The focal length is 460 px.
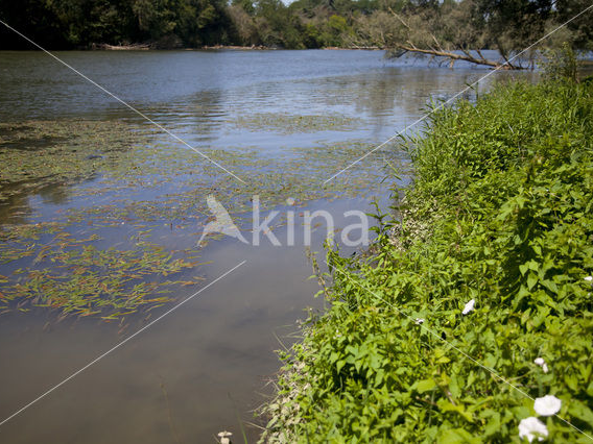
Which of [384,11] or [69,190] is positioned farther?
[384,11]

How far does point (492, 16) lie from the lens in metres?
17.3

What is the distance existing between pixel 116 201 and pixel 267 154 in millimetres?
3466

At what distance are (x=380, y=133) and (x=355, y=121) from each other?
1.85 meters

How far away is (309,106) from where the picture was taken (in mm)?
15484

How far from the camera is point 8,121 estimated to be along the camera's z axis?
11.8 meters

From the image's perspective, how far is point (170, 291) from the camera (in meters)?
4.22

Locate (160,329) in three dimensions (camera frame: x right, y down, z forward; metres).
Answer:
(-1.09, 0.86, 3.68)

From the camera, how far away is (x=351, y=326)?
8.24ft

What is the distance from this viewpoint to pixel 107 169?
790 centimetres

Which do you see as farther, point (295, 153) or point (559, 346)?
point (295, 153)

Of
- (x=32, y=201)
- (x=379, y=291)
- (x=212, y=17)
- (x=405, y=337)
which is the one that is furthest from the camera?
(x=212, y=17)

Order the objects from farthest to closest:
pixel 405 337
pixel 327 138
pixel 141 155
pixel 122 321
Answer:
pixel 327 138
pixel 141 155
pixel 122 321
pixel 405 337

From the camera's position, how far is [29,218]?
18.9 feet

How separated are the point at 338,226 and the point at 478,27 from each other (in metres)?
16.4

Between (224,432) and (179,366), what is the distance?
71cm

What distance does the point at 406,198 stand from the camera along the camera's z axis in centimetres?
564

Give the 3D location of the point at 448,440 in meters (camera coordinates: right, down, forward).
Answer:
(0.54, 0.78, 1.68)

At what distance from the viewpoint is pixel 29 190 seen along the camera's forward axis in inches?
266

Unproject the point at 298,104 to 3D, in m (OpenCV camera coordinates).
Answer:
(0.05, -4.05, 16.01)

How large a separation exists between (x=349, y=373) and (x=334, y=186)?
5.00 metres

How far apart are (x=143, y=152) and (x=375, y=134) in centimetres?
523

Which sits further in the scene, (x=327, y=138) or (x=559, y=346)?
(x=327, y=138)
